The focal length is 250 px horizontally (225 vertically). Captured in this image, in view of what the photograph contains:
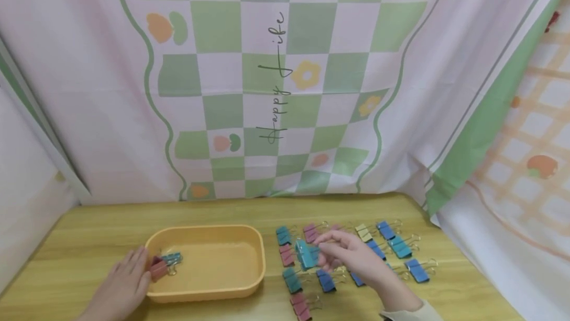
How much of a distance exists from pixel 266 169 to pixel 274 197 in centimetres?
13.7

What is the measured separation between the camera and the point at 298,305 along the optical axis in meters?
0.47

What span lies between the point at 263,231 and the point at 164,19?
53.1 cm

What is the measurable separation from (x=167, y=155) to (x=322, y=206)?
17.69 inches

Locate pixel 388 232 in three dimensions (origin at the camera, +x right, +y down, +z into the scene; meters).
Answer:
(0.262, 0.204, 0.652)

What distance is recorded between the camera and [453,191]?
63.7 centimetres

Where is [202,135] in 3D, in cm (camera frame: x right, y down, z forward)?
(-19.0, -6.3, 56.2)

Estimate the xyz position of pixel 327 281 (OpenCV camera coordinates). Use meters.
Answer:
(0.086, 0.277, 0.515)

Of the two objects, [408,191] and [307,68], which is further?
[408,191]

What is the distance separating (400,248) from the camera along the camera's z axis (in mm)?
610

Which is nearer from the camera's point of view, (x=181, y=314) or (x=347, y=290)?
(x=181, y=314)

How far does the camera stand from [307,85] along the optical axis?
519mm

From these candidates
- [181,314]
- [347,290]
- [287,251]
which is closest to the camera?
[181,314]

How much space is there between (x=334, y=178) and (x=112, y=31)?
23.81 inches

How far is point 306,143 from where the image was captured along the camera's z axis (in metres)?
0.62

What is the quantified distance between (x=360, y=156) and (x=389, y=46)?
28.7cm

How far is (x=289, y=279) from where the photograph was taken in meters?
0.52

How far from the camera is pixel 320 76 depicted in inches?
20.34

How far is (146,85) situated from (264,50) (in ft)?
0.79

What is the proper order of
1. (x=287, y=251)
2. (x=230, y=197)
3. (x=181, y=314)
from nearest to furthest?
(x=181, y=314) < (x=287, y=251) < (x=230, y=197)

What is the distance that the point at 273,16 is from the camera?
434 mm

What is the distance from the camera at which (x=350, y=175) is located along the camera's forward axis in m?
0.71

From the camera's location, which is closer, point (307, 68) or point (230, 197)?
point (307, 68)
